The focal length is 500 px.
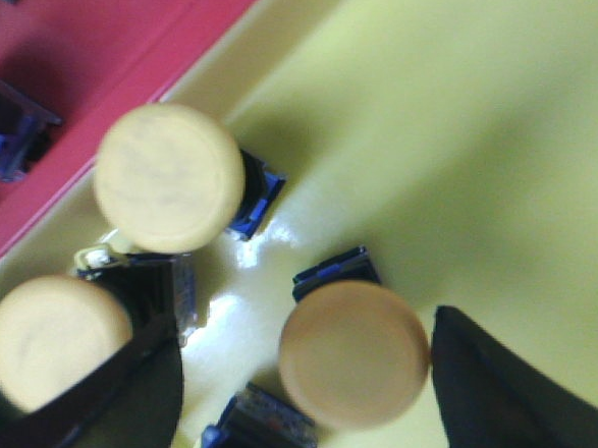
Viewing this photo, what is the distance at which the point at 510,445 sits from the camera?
0.078 metres

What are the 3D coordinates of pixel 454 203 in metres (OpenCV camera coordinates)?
(0.060, -0.008, 0.194)

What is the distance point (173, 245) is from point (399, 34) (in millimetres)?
124

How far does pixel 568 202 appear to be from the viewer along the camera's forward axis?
19.0cm

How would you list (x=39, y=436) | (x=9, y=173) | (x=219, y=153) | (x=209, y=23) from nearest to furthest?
1. (x=39, y=436)
2. (x=219, y=153)
3. (x=209, y=23)
4. (x=9, y=173)

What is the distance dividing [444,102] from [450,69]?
0.041ft

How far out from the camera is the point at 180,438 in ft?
0.691

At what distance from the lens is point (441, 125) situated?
0.193 m

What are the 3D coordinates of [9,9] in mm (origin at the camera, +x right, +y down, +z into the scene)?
(-116, -86, 202)

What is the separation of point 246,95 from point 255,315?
3.48 inches

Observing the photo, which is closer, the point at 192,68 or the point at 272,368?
the point at 192,68

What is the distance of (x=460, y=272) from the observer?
0.196 metres

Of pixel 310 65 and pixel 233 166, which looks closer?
pixel 233 166

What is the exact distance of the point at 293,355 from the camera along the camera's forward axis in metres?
0.130

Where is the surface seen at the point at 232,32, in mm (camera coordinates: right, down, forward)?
(-22, -64, 168)

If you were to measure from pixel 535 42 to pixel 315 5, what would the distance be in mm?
84

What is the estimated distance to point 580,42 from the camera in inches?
7.35

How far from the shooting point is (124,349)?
0.313 ft

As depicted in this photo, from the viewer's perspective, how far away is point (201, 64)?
17.0 centimetres

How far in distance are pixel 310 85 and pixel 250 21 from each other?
0.037 metres

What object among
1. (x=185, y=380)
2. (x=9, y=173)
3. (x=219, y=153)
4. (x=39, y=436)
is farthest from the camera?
(x=185, y=380)

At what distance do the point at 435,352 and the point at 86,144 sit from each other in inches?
5.22

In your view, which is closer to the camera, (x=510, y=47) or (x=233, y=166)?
(x=233, y=166)
